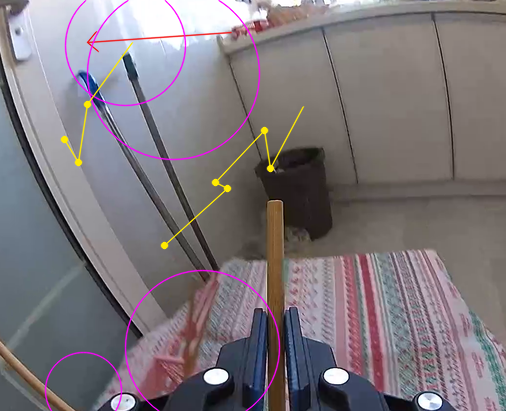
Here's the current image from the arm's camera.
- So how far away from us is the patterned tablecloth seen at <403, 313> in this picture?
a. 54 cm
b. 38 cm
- b.
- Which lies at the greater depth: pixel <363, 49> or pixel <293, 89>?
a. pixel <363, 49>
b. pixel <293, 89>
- b.
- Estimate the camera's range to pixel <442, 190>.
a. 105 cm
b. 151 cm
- a.
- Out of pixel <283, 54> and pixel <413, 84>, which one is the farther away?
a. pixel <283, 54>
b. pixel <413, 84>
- a.
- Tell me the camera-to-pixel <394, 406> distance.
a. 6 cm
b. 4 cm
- a.
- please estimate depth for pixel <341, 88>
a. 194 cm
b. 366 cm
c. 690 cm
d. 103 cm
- d.
